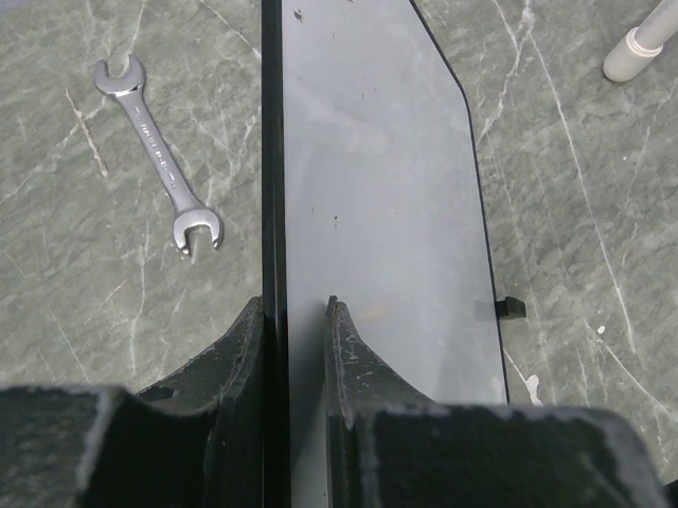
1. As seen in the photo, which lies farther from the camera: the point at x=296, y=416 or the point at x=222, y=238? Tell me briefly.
Probably the point at x=222, y=238.
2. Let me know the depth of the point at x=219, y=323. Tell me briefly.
Roughly 38.4 cm from the viewpoint.
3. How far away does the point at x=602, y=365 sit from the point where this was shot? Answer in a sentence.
Its depth is about 39.5 cm.
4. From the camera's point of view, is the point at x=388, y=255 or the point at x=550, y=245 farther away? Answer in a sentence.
The point at x=550, y=245 is farther.
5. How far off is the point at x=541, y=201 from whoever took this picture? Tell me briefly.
Approximately 43.2 cm.
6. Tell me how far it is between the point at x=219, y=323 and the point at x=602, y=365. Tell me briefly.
32.8 cm
